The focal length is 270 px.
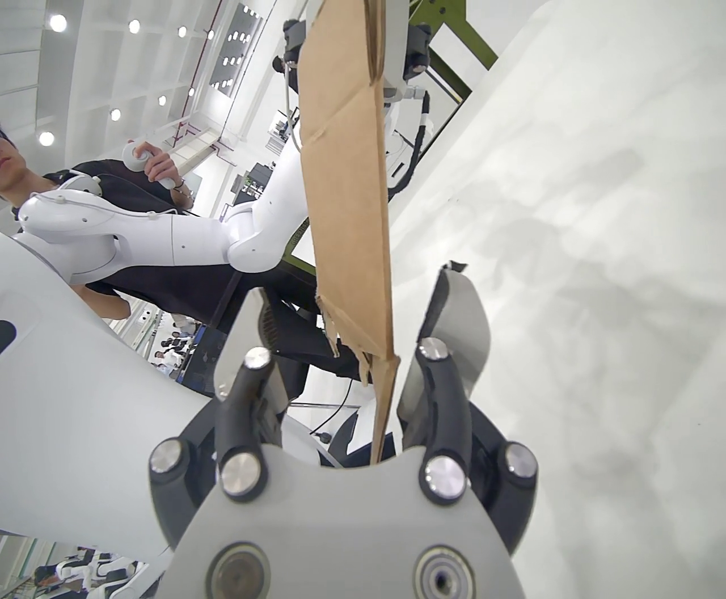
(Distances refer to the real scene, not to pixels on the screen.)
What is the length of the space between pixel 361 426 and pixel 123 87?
5.933m

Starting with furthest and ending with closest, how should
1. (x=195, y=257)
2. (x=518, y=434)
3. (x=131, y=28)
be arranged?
(x=131, y=28) → (x=195, y=257) → (x=518, y=434)

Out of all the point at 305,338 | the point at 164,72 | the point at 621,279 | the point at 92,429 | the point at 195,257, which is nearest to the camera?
the point at 621,279

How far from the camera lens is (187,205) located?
33.23 inches

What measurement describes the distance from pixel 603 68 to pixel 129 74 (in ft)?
19.966

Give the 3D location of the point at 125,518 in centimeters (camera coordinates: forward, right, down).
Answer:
(26.7, -24.6, 25.4)

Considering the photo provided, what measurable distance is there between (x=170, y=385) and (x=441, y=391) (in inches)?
16.47

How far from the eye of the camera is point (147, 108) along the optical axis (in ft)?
15.111

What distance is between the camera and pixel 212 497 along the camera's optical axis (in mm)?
52

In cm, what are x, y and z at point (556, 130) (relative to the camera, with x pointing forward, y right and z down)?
(32.2, 25.9, -19.6)

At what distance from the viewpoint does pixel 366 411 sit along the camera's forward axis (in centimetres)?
82.5

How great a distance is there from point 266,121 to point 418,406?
21.298ft

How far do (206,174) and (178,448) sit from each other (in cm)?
641.8

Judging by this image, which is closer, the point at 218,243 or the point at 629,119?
the point at 629,119

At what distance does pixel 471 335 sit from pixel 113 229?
0.518m

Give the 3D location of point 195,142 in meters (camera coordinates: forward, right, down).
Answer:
(5.348, -3.153, -2.878)

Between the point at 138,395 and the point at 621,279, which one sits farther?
the point at 138,395

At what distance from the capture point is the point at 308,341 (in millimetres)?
893

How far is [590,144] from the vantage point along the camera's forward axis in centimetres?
27.5

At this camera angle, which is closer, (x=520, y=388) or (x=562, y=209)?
(x=520, y=388)

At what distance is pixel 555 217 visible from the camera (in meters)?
0.284

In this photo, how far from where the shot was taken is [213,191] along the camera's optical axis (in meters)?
5.421

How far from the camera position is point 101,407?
272 millimetres
